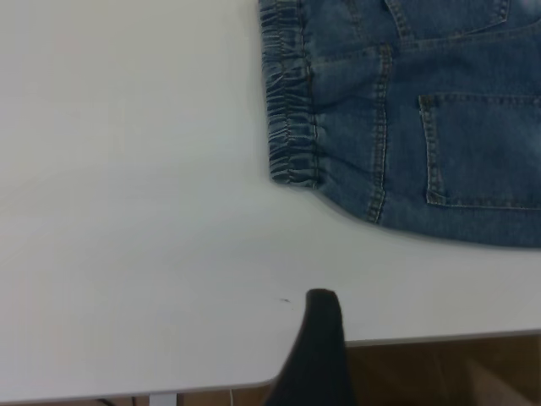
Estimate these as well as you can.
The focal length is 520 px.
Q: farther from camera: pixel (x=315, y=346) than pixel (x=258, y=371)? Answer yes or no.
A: No.
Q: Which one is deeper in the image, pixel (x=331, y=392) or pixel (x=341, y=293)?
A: Probably pixel (x=341, y=293).
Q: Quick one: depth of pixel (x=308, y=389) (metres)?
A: Roughly 0.085 m.
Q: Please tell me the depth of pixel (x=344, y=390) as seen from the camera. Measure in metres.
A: That's 0.085 m.
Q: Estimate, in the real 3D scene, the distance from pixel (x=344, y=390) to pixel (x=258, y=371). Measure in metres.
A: It comes to 0.255 m.
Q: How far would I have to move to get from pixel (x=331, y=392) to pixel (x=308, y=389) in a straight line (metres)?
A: Just about 0.004 m.
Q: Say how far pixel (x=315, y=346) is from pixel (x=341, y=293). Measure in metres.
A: 0.255 m or so.
